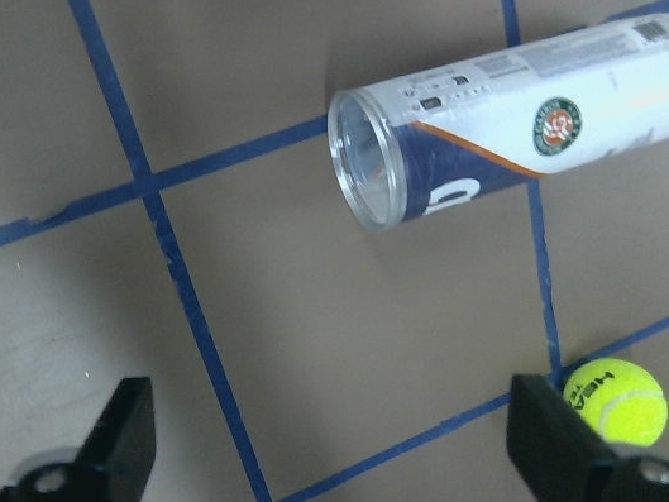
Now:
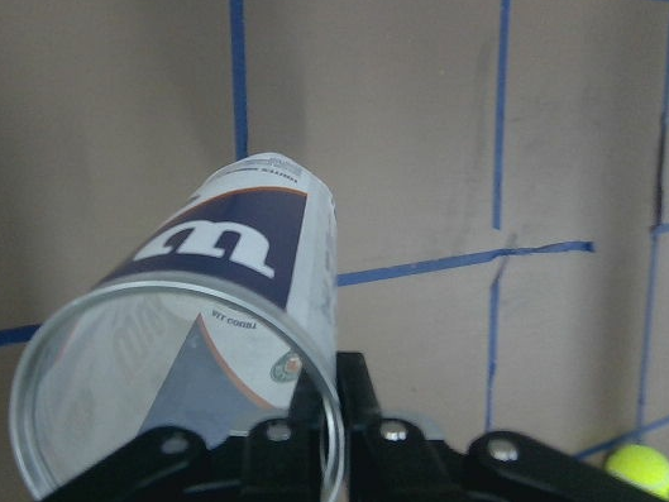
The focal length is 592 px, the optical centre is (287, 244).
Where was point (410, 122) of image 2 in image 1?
out of view
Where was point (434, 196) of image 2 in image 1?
out of view
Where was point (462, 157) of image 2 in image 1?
out of view
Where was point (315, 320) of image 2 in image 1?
moved
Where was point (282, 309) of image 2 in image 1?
moved
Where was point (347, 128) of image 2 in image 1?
out of view
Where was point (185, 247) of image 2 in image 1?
out of view
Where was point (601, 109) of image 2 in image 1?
out of view
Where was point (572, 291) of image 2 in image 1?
out of view
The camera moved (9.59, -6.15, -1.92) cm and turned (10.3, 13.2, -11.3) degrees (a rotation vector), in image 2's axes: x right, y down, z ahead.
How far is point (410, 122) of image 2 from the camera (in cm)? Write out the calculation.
Same point in image 1: out of view, so can't triangulate
Depth by eye: about 46.4 cm
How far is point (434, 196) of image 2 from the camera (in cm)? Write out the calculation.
Same point in image 1: out of view, so can't triangulate
Depth by eye: about 48.9 cm
